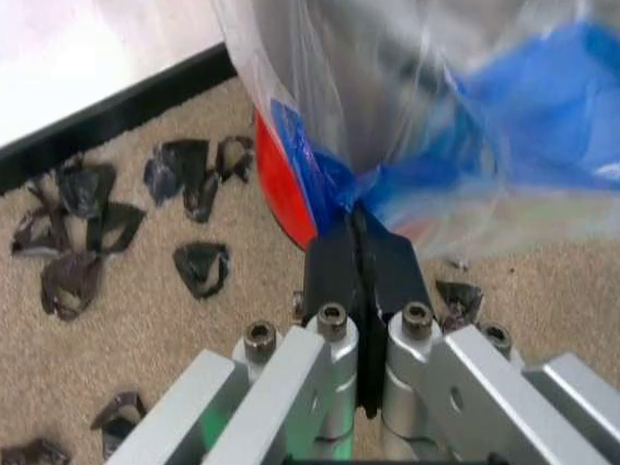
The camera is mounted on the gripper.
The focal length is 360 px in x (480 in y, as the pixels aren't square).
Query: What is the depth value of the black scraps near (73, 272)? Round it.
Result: around 42cm
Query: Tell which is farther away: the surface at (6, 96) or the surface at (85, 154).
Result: the surface at (85, 154)
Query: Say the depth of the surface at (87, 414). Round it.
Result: around 38cm
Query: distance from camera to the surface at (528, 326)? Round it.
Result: around 46cm
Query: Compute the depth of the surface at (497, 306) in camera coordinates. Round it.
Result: around 46cm
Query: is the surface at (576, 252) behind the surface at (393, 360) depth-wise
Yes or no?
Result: yes
